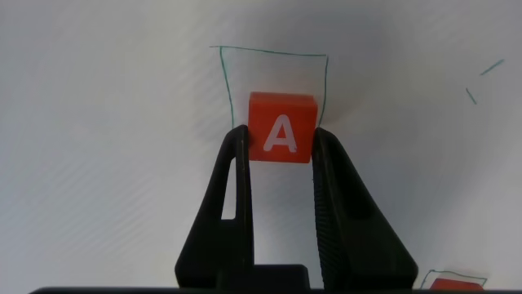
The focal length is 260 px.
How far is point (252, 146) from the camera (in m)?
0.117
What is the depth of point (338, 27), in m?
0.111
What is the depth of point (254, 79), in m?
0.122
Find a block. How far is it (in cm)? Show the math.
Location: (281, 113)
Edges: (280, 161), (284, 94)
Apparent size = sqrt((284 - 280)^2 + (161 - 94)^2) = 67 px
True size: about 3.0 cm
Distance = focal length * true size / apparent size = 260 * 3.0 / 67 = 11.6 cm
